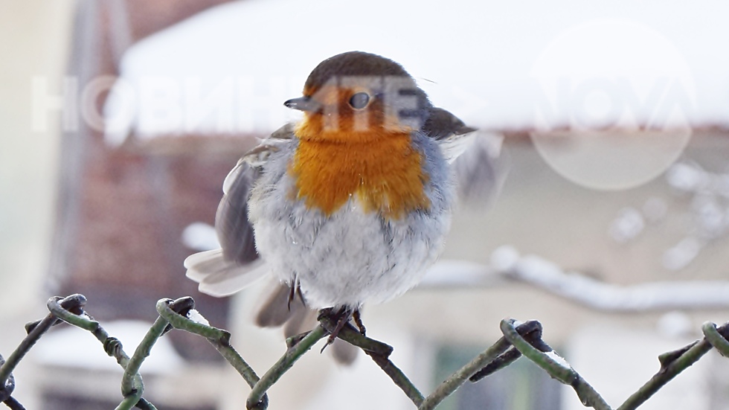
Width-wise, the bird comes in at 6 cm.
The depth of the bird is 36 cm.
